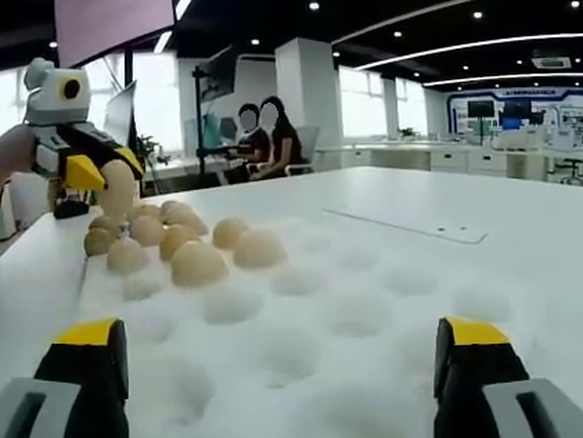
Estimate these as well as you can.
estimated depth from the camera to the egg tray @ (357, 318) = 15.2 centimeters.
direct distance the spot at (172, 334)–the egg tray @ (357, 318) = 10.1 centimeters.
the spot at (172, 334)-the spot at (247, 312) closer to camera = The spot at (172, 334).
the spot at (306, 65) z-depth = 416.4 centimeters.
